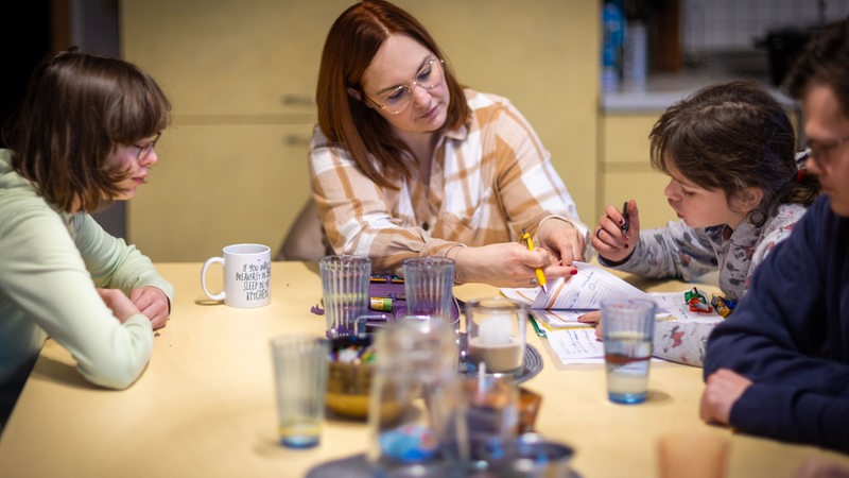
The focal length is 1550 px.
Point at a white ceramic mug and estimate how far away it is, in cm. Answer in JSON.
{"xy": [242, 275], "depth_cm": 254.1}
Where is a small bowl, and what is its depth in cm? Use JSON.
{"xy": [349, 379], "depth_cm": 204.2}
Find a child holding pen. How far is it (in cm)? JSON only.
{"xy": [711, 200], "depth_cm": 242.7}
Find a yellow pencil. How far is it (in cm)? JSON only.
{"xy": [538, 270], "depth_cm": 255.0}
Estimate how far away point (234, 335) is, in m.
2.42
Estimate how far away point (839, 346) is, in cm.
213.8
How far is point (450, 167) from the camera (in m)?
2.98
